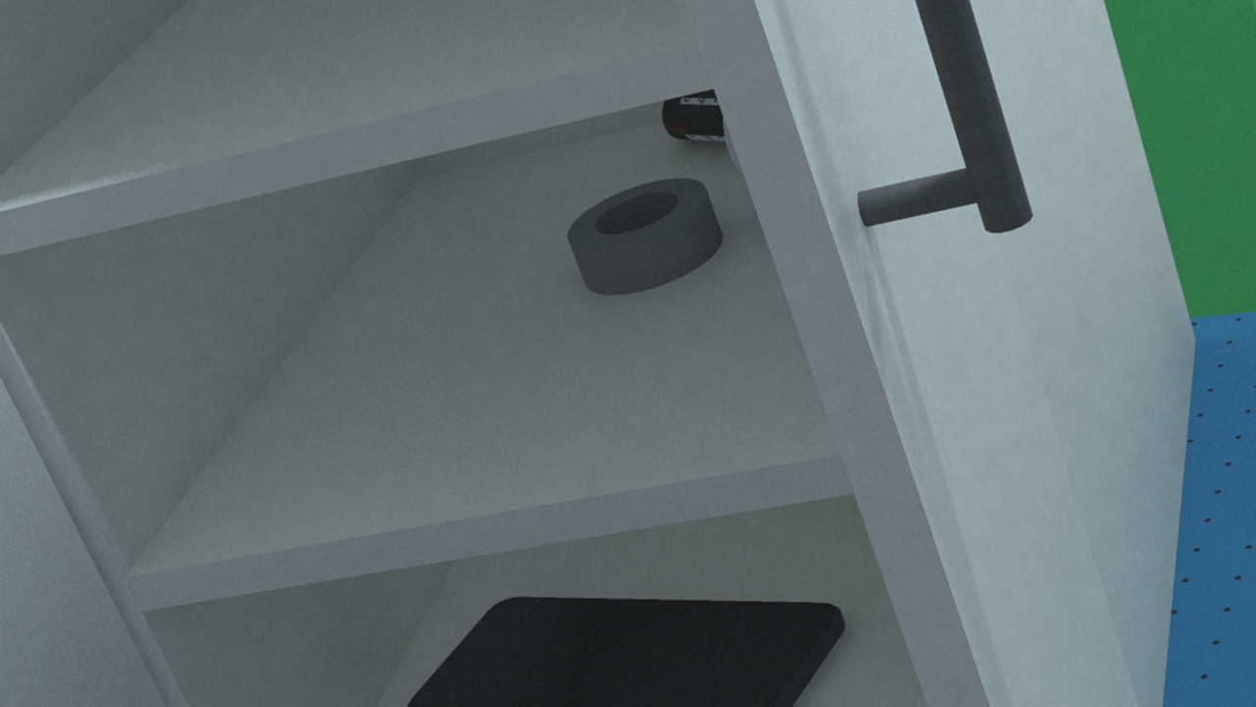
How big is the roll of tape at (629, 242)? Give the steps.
True span ≈ 5.2 cm
Edge pixels: (577, 262), (713, 211)
Apparent span = sqrt((713 - 577)^2 + (262 - 211)^2) = 145 px
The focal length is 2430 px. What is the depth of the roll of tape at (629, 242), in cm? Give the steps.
Distance from the camera = focal length * true span / apparent span = 2430 * 5.2 / 145 = 87.1 cm
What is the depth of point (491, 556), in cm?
102.2
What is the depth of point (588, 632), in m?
0.923
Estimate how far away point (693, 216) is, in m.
0.867
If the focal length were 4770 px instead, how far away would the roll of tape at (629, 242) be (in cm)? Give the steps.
Distance from the camera = focal length * true span / apparent span = 4770 * 5.2 / 145 = 171.1 cm
